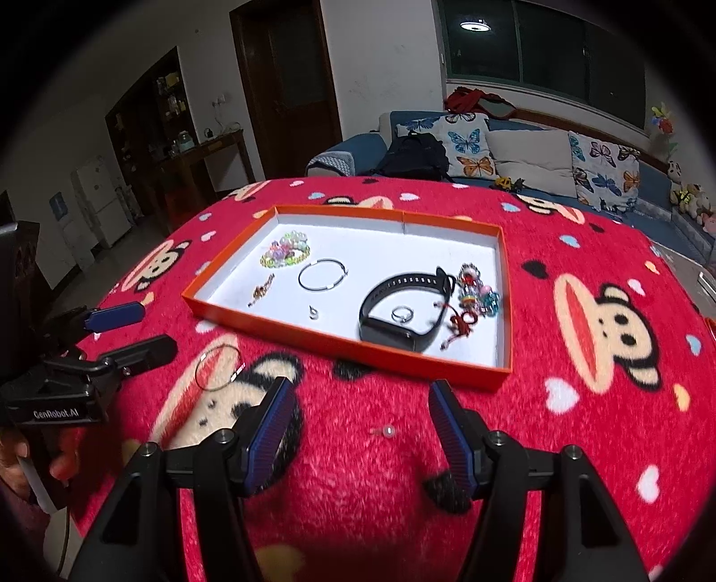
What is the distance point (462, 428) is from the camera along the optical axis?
80 mm

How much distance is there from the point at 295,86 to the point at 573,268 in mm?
2453

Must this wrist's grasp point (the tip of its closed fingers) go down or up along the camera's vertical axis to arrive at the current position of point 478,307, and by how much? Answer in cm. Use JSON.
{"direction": "up", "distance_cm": 3.8}

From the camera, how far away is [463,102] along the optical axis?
1339 millimetres

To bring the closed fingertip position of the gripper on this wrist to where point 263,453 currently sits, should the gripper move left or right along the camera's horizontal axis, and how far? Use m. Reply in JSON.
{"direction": "left", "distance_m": 0.031}

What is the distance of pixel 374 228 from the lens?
0.33 meters

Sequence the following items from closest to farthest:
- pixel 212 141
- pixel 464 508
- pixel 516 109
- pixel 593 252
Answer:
pixel 464 508, pixel 593 252, pixel 516 109, pixel 212 141

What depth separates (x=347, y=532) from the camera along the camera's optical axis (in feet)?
0.38

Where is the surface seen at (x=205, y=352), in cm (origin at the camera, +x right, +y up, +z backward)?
(-14.3, -3.9, -22.6)

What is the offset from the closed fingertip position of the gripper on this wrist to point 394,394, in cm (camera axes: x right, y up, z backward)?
(2.4, -2.2, -5.6)

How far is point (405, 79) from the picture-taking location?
1.39m

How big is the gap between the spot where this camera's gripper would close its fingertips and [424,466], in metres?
0.07

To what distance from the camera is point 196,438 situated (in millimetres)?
165

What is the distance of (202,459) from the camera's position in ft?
0.20

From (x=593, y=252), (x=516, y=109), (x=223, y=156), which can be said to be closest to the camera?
(x=593, y=252)

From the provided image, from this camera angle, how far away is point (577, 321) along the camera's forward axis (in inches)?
7.90

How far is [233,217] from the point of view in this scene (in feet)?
1.50

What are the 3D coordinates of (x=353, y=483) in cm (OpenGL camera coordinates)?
(-0.3, -10.3, -14.0)

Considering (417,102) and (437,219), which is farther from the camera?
(417,102)

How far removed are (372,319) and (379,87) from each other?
2.04m

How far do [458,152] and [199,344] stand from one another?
166.5cm

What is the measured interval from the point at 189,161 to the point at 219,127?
751mm

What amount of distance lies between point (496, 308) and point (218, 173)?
3131mm

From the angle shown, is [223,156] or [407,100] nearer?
[407,100]

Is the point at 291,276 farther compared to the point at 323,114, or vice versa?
the point at 323,114

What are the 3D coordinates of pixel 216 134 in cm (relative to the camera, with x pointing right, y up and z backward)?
(-142.6, 175.8, -207.7)

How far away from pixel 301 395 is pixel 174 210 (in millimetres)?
2948
